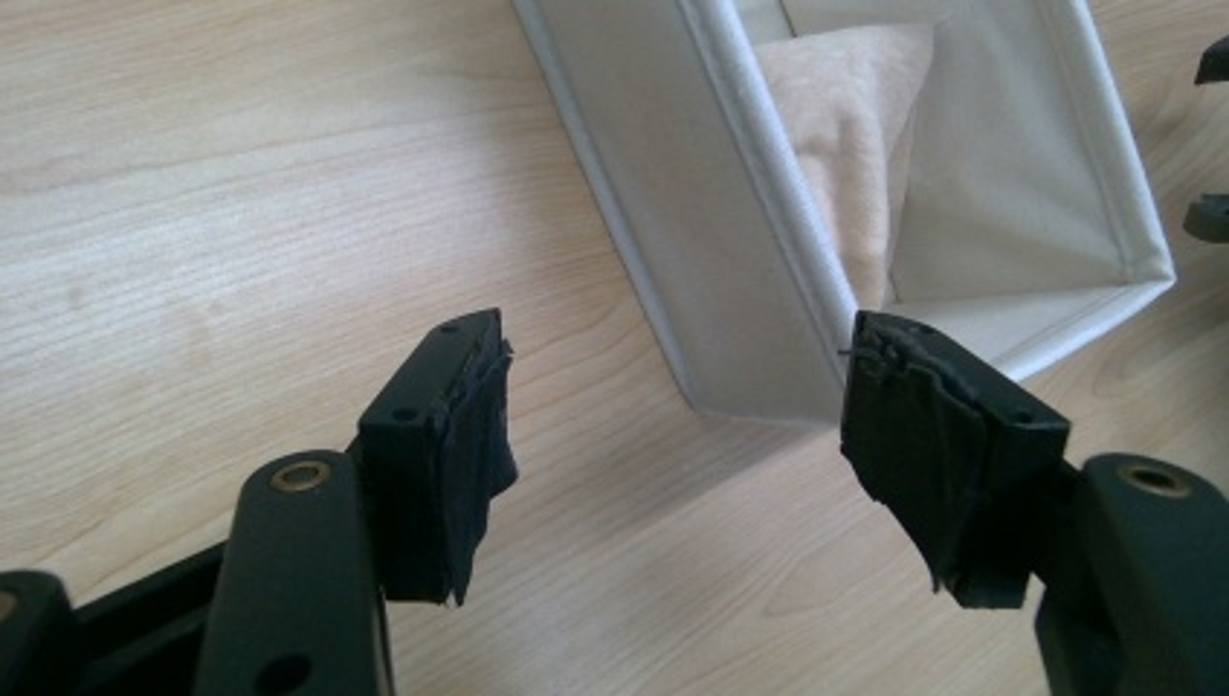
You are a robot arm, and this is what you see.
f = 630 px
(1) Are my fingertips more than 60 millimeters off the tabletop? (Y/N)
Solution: Y
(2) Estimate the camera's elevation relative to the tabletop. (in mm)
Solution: 209
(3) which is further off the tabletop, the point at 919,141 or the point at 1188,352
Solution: point at 919,141
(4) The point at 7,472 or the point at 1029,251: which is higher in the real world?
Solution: point at 1029,251
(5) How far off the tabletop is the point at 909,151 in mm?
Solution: 44
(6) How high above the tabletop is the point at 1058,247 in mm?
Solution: 81
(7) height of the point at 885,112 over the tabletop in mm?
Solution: 60
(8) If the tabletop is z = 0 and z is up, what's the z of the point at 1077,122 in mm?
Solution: 95
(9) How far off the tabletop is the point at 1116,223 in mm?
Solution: 96
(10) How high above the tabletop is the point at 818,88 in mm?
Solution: 62
